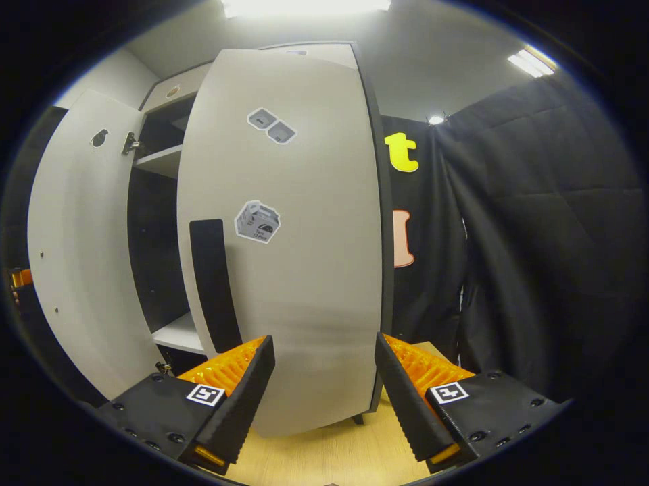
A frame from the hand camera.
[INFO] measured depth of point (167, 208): 456 millimetres
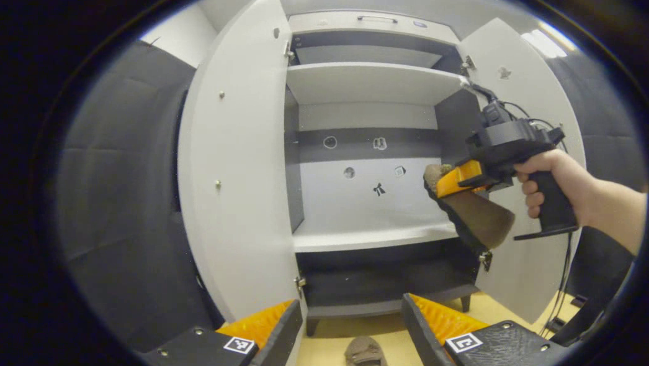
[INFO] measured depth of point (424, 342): 63 millimetres
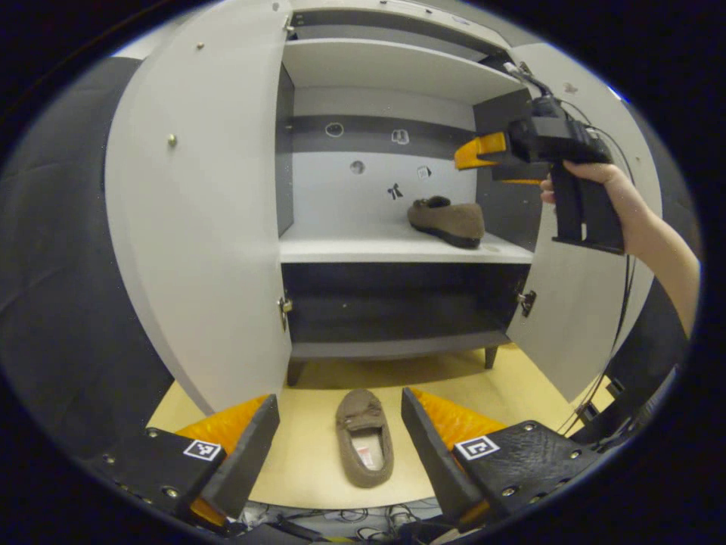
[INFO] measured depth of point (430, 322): 479 millimetres
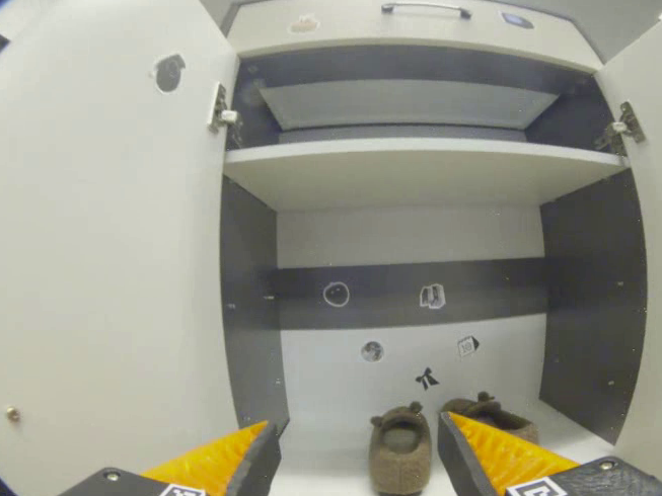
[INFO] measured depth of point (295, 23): 337 millimetres
